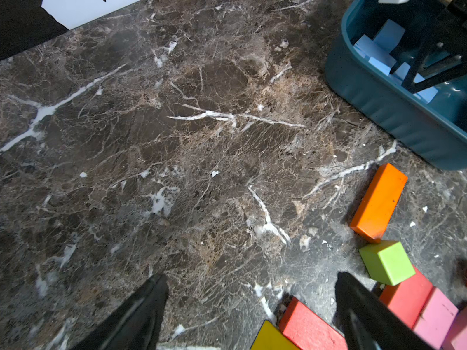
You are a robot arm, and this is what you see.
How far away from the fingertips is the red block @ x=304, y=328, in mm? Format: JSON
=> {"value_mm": 129}
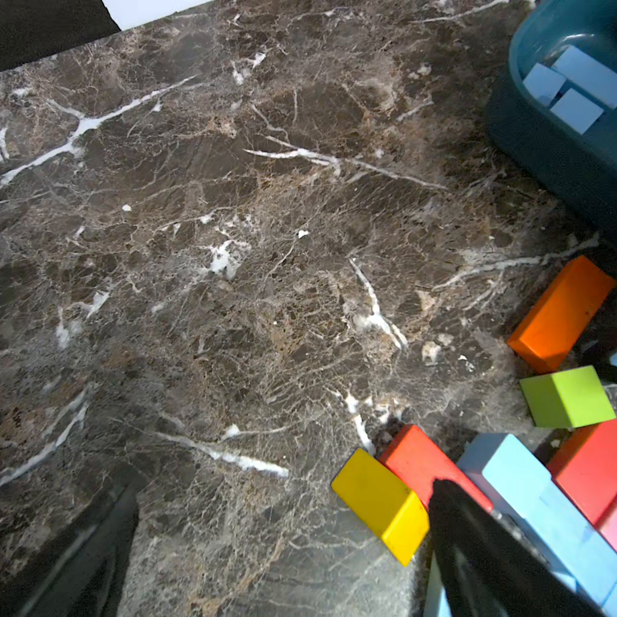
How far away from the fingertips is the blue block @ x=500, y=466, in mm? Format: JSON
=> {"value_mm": 160}
